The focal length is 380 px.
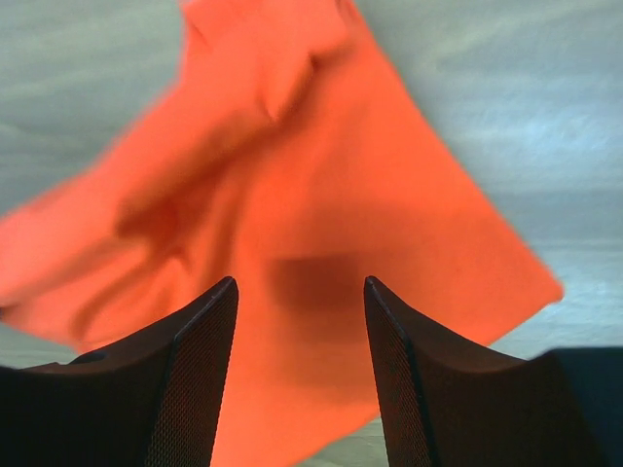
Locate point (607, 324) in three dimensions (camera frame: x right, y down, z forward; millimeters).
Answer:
(140, 42, 179)

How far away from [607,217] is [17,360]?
1.270 feet

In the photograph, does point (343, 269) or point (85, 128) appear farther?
point (85, 128)

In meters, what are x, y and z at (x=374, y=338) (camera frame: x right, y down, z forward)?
(0.020, 0.034, 0.128)

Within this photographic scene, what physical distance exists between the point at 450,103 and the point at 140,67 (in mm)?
166

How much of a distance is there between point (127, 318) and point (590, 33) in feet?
0.824

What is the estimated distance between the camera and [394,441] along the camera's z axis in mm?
96

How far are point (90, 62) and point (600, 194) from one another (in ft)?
0.898

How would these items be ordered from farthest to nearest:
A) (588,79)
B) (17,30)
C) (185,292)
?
(17,30), (185,292), (588,79)

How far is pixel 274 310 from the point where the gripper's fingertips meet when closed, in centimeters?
5.5

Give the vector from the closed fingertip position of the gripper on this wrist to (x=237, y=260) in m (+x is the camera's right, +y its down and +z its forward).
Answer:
(-0.034, -0.007, 0.051)

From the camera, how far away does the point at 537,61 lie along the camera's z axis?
0.164m

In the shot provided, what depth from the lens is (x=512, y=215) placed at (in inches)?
7.08

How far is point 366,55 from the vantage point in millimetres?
175

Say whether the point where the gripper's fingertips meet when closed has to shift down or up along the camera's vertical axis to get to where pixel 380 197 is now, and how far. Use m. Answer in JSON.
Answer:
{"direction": "up", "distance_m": 0.038}

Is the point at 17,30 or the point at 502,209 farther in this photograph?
the point at 17,30

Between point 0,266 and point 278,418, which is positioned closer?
point 0,266

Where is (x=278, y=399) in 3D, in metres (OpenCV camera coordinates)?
(-0.019, 0.086, 0.201)

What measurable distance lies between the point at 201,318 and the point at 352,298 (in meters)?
0.102

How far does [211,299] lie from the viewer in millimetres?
119

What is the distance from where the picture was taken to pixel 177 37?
0.201 m

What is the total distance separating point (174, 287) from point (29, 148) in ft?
0.469

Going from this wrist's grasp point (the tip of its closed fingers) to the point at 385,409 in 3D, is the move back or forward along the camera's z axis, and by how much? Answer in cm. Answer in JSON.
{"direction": "back", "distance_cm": 4.1}

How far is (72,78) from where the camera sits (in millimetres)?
222

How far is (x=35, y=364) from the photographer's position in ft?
0.917

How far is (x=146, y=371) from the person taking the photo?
71 mm

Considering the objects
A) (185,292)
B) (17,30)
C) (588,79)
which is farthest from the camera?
(17,30)
